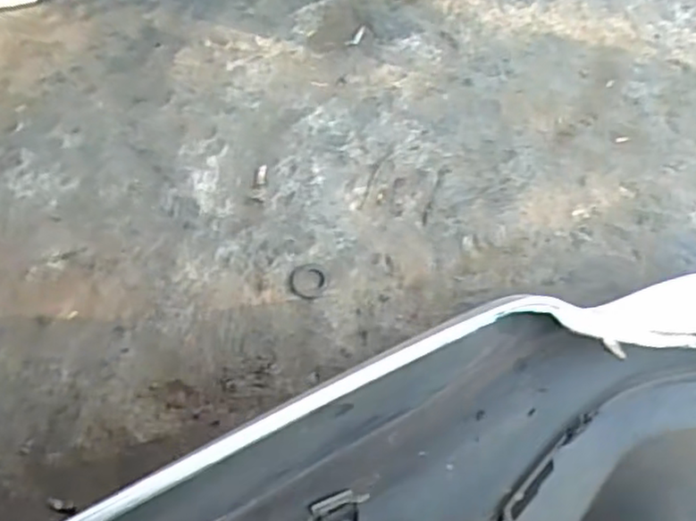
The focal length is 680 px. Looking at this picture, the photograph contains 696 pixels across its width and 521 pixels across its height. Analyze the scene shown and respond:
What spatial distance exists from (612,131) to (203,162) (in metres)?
0.535

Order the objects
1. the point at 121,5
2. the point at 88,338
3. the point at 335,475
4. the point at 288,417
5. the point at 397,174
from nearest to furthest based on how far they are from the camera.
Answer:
the point at 288,417 → the point at 335,475 → the point at 88,338 → the point at 397,174 → the point at 121,5

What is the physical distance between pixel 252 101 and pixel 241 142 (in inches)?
3.11

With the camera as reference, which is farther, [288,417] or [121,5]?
[121,5]

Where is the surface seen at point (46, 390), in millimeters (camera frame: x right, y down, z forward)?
(-324, 140, 744)

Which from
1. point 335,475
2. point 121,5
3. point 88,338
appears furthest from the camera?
point 121,5

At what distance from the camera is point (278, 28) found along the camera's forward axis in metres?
1.048

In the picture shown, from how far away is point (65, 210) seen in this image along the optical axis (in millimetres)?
895

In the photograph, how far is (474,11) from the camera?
1.009m

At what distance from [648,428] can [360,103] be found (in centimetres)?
56.1

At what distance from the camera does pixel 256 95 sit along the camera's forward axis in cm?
97.7

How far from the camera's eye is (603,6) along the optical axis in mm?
993

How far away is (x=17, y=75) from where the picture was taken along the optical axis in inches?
41.22

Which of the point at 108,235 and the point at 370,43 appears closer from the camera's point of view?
the point at 108,235

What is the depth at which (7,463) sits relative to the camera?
704mm

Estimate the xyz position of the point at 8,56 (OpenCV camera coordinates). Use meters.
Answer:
(-0.526, -0.317, 1.076)

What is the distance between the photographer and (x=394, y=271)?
2.546 feet

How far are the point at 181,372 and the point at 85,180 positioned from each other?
1.086ft

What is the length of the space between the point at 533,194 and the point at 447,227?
0.374 ft

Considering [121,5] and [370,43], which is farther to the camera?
[121,5]

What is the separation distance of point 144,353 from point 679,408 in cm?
55.3

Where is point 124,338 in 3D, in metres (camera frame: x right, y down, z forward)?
(-0.251, 0.088, 0.776)

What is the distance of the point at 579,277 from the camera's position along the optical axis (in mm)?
728
